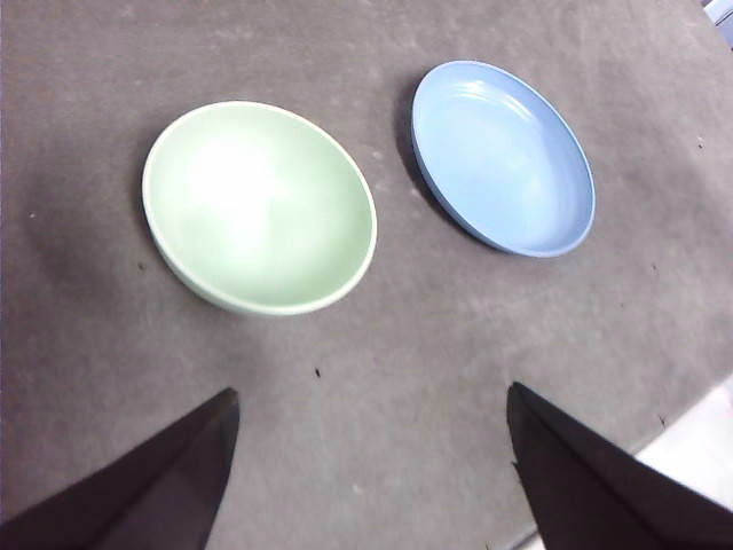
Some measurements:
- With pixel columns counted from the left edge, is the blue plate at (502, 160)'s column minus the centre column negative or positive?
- Positive
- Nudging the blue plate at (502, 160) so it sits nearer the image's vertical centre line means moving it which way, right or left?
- Left
